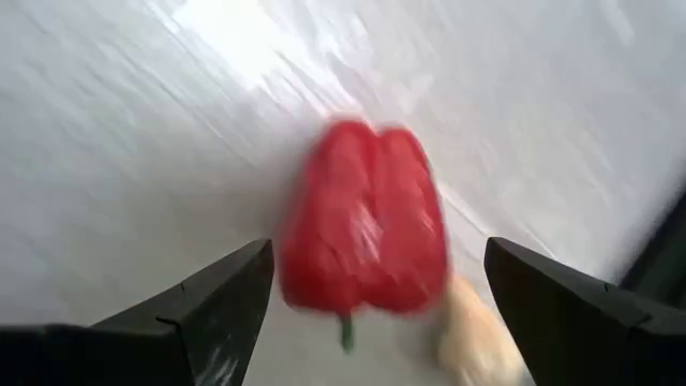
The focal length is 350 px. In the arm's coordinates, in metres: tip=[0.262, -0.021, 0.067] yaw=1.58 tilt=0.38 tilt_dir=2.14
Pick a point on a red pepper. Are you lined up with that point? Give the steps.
Red pepper: pixel (369, 236)
Where the gripper would land: (369, 243)
Offset right in the picture ≈ 0.001 m
Offset up in the picture ≈ 0.002 m
Picture right, in the arm's axes = (cos(yaw), sin(yaw)) = (cos(1.58), sin(1.58)) = (-0.009, 1.000)
Picture up, in the arm's axes = (-sin(yaw), cos(yaw)) = (-1.000, -0.009)
Move = offset right · picture right + offset up · picture up = 0.001 · (-0.009, 1.000) + 0.002 · (-1.000, -0.009) = (-0.002, 0.001) m
Goal = tip + move = (0.262, -0.021) + (-0.002, 0.001) = (0.260, -0.020) m
Length of the move = √((-0.002)² + 0.001²) = 0.002 m
Lined up (within 0.02 m)? 0.002 < 0.02, so yes
